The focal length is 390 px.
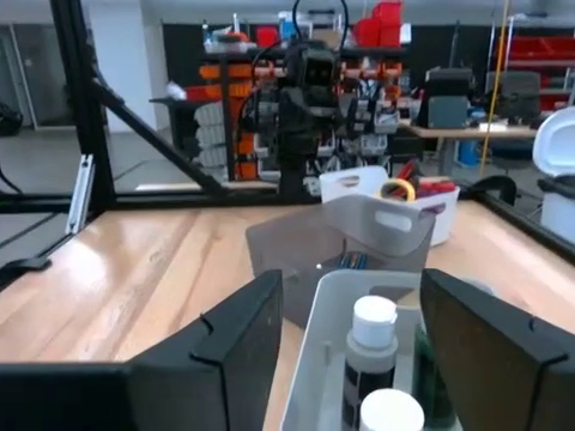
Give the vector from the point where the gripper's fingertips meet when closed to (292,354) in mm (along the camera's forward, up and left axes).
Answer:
(236, -105, 12)

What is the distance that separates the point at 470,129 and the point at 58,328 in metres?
2.371

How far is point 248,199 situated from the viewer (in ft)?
2.389

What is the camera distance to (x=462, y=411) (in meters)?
0.080

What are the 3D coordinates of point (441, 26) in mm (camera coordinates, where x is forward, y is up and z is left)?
(4455, 2235, -1828)

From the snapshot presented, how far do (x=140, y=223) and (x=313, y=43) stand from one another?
390 mm

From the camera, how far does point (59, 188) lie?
783 millimetres

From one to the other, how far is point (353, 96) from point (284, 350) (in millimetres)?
390

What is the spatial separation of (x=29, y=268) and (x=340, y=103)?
473mm

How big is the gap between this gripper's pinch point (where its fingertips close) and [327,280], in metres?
0.234

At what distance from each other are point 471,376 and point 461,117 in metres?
2.511

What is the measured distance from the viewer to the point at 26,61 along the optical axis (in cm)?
451.4

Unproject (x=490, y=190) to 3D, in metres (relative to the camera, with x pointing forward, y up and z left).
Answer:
(0.760, 0.050, -0.415)

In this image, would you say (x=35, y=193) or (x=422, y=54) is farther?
(x=422, y=54)

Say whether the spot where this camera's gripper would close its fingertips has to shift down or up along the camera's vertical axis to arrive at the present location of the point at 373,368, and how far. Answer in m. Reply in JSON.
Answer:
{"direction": "down", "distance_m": 0.074}

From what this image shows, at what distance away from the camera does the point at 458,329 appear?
0.263 ft

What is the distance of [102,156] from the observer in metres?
0.733

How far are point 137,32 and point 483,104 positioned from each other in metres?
3.503

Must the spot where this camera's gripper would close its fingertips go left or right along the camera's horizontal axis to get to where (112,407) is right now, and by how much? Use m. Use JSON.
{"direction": "left", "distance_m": 0.034}

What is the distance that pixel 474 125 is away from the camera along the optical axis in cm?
231.6

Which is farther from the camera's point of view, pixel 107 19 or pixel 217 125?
pixel 107 19

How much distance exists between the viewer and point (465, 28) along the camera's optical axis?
4443mm

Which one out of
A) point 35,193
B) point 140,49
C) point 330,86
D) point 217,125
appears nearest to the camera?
point 330,86

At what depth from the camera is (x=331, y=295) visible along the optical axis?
34.2 cm

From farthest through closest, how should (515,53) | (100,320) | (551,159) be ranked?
(515,53) > (551,159) > (100,320)

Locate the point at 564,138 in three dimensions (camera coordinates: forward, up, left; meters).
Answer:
(1.943, 0.411, -1.473)

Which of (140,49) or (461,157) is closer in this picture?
(461,157)
